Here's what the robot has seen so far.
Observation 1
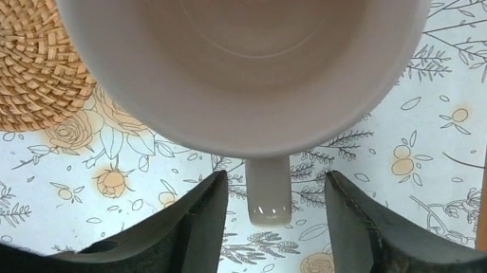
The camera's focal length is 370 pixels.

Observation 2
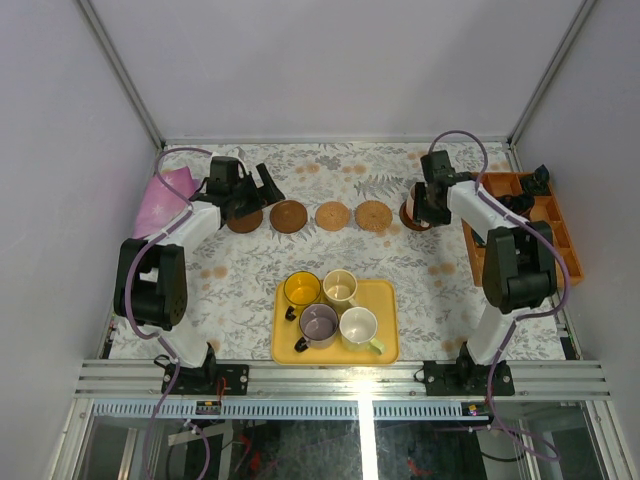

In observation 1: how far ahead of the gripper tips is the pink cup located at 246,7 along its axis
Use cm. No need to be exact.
4 cm
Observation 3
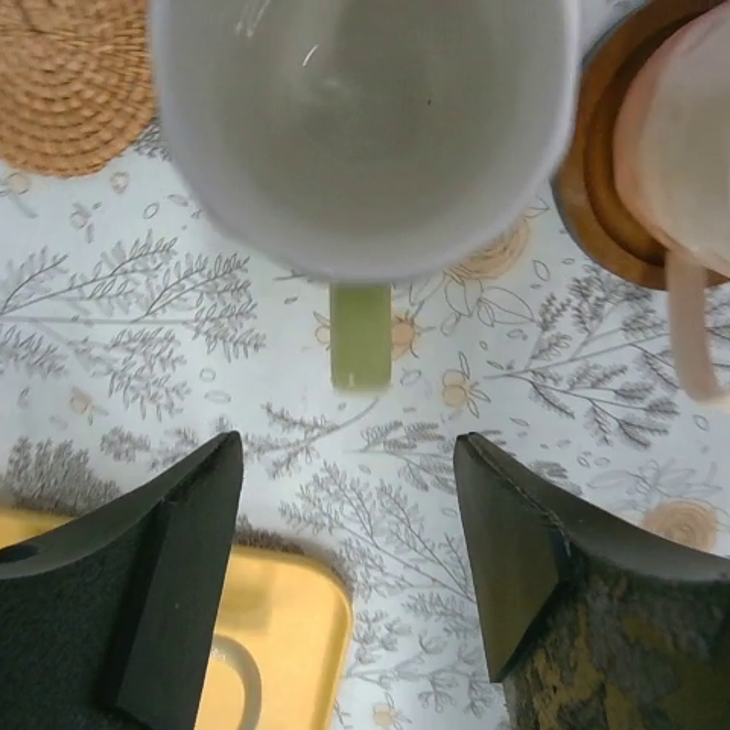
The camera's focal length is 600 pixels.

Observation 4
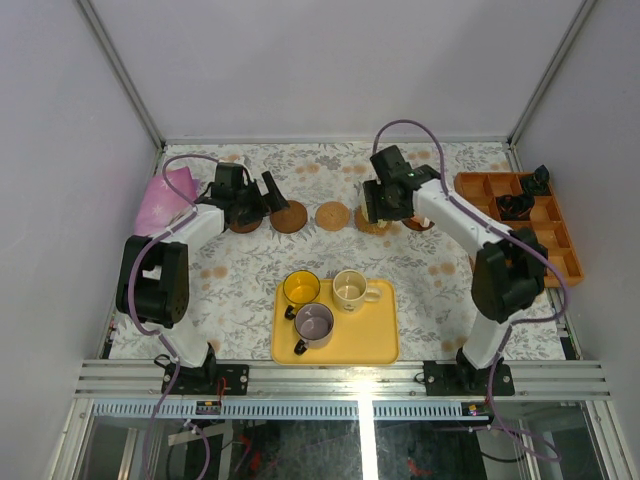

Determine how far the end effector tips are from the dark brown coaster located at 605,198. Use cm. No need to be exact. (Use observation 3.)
15 cm
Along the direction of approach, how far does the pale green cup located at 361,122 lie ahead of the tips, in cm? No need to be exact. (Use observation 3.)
12 cm
